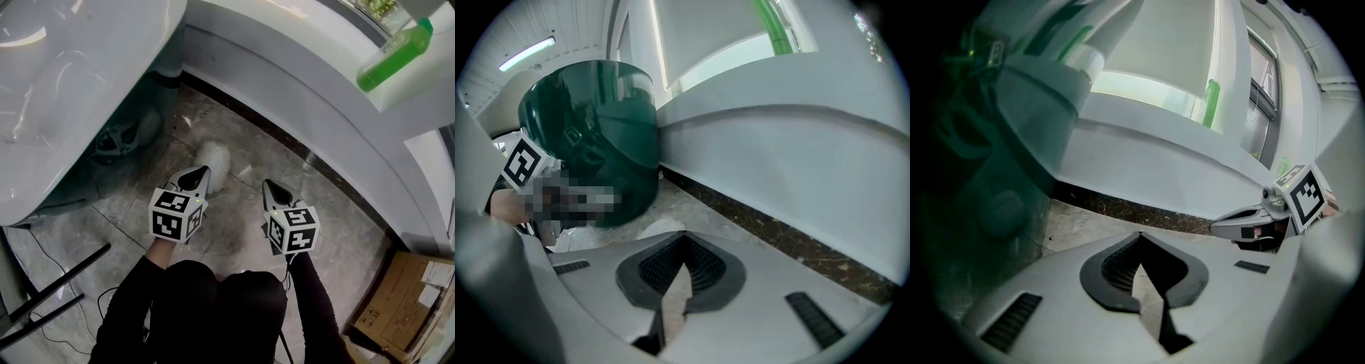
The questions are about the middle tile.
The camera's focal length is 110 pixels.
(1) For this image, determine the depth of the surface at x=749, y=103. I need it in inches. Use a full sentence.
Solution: The surface at x=749, y=103 appears at a camera distance of 6.5 in.
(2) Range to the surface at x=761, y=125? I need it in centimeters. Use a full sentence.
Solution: Relative to the camera, the surface at x=761, y=125 sits at a depth of 17.7 cm.
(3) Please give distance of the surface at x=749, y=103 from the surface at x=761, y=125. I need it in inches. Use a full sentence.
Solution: The 3D distance between the surface at x=749, y=103 and the surface at x=761, y=125 comes to 2.0 in.
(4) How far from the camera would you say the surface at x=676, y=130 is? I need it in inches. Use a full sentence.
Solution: The surface at x=676, y=130 is at a depth of 17.5 in.
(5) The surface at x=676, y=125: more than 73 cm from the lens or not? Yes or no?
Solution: No.
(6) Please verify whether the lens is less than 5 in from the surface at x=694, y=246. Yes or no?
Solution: Yes.
